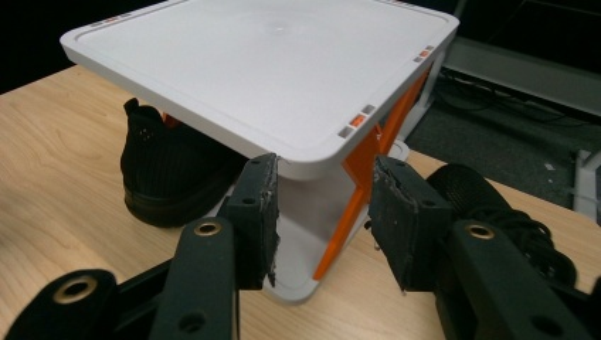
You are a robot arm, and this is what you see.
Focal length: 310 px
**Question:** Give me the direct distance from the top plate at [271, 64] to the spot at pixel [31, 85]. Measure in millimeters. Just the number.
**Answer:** 498

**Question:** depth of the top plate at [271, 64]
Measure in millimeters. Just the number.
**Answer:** 216

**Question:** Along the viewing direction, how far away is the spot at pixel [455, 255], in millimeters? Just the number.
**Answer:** 66

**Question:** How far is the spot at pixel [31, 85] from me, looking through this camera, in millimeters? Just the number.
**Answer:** 491

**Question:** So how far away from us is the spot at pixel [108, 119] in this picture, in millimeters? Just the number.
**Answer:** 437

